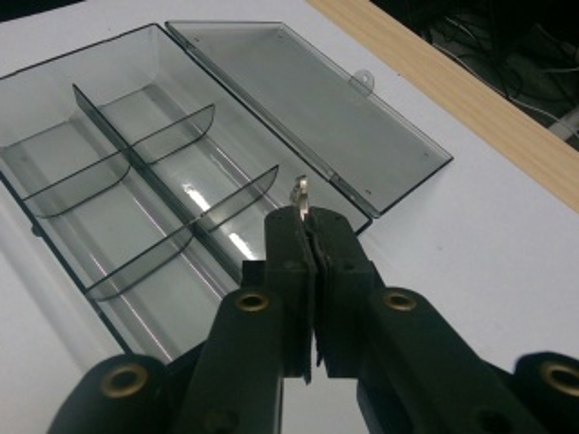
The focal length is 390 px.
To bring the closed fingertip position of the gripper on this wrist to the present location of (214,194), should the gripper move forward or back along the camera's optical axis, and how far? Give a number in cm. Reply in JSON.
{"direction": "forward", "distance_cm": 12.0}

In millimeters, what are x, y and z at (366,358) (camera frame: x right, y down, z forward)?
(14, 27, 75)

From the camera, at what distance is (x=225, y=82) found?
22.7 cm

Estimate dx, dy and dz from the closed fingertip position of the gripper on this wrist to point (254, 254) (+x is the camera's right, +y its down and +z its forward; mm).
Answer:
(-23, 14, 104)

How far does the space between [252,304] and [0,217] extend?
19.4 cm

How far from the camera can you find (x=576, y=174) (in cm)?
33.8

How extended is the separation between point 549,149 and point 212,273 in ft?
1.027

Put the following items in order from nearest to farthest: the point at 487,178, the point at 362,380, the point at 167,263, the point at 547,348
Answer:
1. the point at 362,380
2. the point at 167,263
3. the point at 547,348
4. the point at 487,178

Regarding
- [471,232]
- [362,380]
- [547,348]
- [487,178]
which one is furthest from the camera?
[487,178]

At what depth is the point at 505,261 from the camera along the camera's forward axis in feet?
0.837

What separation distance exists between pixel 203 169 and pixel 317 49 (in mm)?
158

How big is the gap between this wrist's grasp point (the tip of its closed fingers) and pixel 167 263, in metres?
0.115

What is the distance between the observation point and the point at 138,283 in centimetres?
19.6

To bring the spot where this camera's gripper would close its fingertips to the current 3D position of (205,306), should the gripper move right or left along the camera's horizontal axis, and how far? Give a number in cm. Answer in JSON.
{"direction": "left", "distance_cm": 4.6}

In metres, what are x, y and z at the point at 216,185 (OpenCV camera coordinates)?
(-0.045, -0.019, 0.236)

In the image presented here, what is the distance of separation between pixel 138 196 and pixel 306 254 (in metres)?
0.164

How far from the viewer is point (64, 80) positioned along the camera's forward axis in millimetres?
217

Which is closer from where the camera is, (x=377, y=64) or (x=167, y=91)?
(x=167, y=91)

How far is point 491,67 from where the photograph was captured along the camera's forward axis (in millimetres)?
1541

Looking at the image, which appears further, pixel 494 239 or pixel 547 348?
pixel 494 239

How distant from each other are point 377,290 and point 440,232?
19.7 cm

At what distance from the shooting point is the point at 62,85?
0.720ft

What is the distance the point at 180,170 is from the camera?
236 millimetres

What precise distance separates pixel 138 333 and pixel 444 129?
259 millimetres

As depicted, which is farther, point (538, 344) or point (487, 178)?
point (487, 178)

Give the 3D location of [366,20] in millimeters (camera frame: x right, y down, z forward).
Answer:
(75, -192, 388)

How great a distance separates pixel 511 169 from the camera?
301 mm
